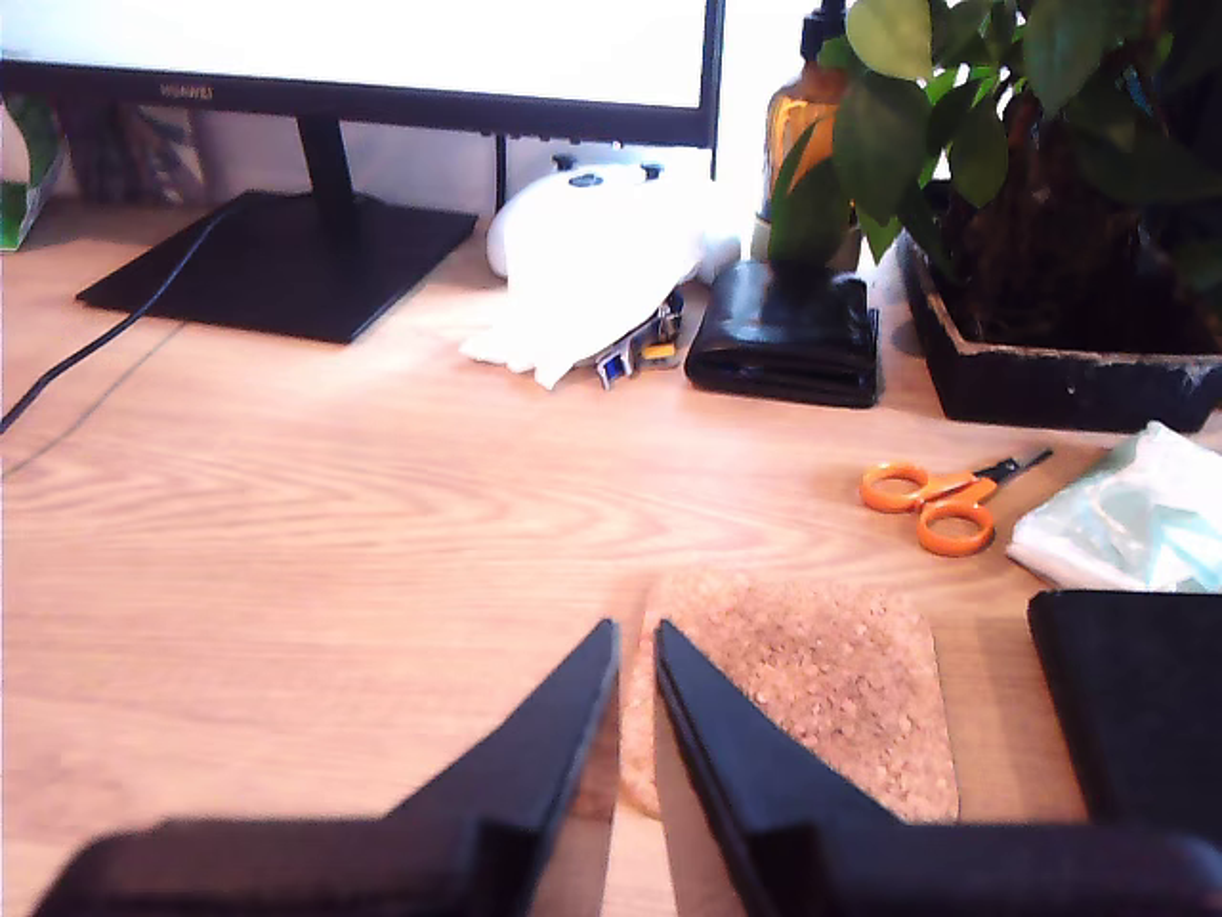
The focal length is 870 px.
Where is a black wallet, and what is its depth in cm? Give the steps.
Pixel: (791, 339)
Edge pixels: (703, 322), (875, 345)
Size in the image = √((875 - 703)² + (345 - 322)²) = 174 px
Real size ≈ 8.6 cm
Distance from the camera = focal length × real size / size in the image = 870 × 8.6 / 174 = 43.0 cm
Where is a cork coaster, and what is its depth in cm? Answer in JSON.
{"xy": [833, 658], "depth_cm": 29.7}
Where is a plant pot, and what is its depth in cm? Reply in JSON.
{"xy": [990, 383], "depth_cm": 39.8}
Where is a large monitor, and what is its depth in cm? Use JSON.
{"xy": [312, 266], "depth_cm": 54.5}
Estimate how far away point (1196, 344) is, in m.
0.404
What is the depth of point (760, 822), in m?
0.077
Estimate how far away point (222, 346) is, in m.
0.478
